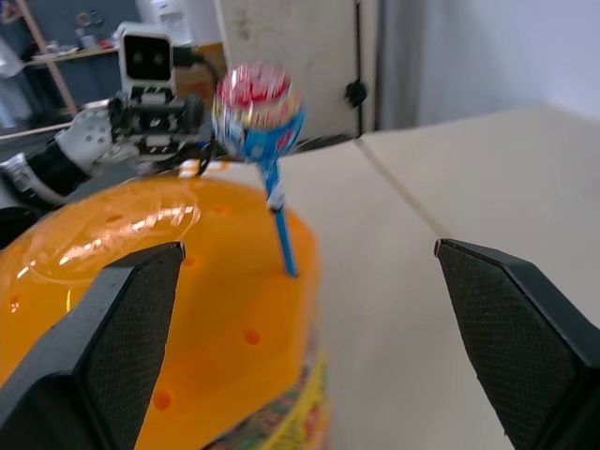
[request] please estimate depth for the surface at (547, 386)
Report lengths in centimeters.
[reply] 6.1 centimeters
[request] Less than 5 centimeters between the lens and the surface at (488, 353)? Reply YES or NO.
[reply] NO
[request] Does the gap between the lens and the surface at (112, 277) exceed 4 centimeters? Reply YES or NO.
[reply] YES
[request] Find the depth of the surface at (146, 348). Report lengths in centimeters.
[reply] 7.6 centimeters
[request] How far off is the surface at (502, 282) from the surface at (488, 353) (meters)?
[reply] 0.016 meters
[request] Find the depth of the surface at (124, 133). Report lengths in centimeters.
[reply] 31.9 centimeters
